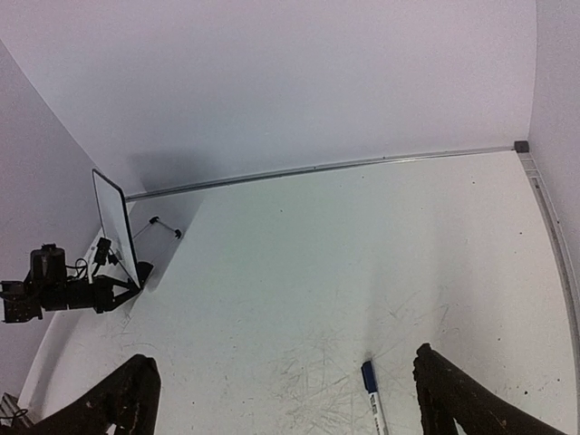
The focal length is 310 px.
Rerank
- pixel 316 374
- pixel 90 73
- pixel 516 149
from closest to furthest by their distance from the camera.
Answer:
pixel 316 374
pixel 516 149
pixel 90 73

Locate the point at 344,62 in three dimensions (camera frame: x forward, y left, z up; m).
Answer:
(0.480, -0.104, 0.262)

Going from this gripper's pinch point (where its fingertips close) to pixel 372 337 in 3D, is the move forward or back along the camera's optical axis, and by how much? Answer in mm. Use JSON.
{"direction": "forward", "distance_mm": 286}

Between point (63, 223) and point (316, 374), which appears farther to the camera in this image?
point (63, 223)

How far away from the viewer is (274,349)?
1.384ft

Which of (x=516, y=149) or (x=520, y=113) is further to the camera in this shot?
(x=516, y=149)

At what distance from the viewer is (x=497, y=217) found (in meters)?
0.41

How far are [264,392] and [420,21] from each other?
0.59m

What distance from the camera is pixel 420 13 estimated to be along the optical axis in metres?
0.37

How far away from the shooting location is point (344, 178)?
0.60 metres

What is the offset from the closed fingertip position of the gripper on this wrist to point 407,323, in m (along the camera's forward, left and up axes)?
(0.277, -0.160, -0.088)

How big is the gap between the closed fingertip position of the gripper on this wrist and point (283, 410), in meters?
0.33

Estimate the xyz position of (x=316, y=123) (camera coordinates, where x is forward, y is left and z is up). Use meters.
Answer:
(0.595, -0.065, 0.185)

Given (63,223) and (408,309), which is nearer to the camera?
(408,309)

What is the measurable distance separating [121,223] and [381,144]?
53.6 centimetres

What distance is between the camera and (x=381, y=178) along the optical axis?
1.833 feet

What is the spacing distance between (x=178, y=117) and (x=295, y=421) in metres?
0.64

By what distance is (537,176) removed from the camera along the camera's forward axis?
1.352 ft

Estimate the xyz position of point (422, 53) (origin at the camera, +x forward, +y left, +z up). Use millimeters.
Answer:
(425, -226, 266)

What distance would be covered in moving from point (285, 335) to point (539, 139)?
21.43 inches

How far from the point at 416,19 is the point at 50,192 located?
99.3 centimetres

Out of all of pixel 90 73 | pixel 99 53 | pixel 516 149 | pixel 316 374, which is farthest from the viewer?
pixel 90 73

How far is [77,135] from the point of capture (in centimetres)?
80.1

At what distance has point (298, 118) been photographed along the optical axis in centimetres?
59.6

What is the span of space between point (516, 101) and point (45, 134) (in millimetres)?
1169

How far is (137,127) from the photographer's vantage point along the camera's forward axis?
71.9 centimetres

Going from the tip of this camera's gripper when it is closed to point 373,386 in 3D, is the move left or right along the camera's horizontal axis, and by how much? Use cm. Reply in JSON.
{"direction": "right", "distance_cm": 10.8}
